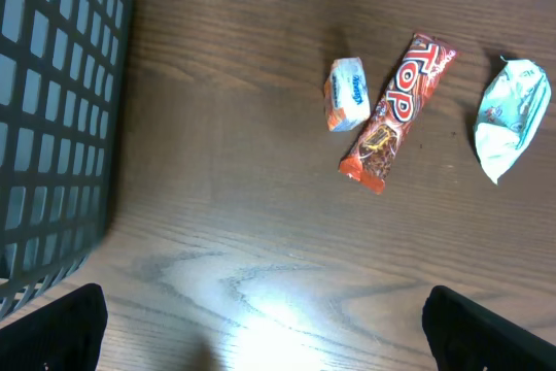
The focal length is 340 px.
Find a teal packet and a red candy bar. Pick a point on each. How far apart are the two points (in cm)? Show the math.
Teal packet: at (517, 94), depth ≈ 31.7 cm
Red candy bar: at (366, 164), depth ≈ 34.0 cm
Gap across the image ≈ 15.4 cm
Depth gap = 34.0 - 31.7 = 2.3 cm
Straight-line distance = sqrt(gap across the image^2 + depth gap^2) = sqrt(15.4^2 + 2.3^2) = 15.6 cm
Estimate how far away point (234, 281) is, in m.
0.364
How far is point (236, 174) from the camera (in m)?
0.366
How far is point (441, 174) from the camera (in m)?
0.357
